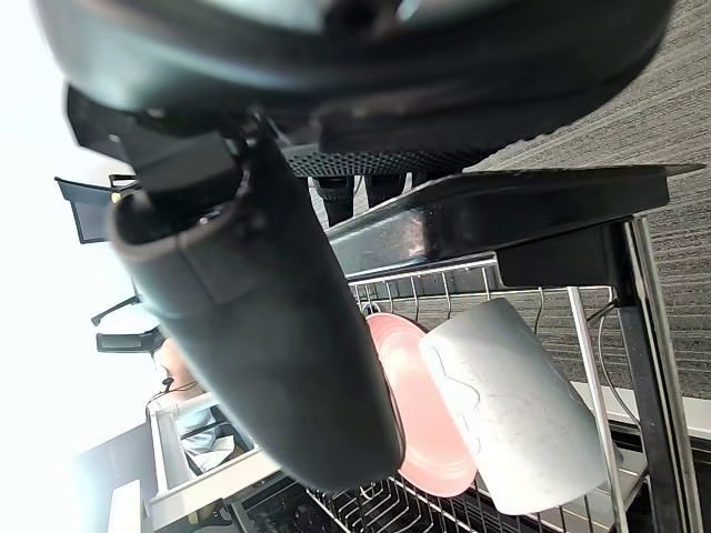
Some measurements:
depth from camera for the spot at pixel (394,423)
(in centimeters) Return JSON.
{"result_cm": 6.9}
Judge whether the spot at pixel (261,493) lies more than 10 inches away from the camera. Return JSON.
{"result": true}
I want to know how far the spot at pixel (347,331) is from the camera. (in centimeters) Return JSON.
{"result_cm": 5.6}
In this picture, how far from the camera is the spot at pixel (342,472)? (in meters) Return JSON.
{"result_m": 0.063}
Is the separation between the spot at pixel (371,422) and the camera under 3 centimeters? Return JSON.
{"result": false}
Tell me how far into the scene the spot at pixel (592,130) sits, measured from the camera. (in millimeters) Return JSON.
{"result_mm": 612}
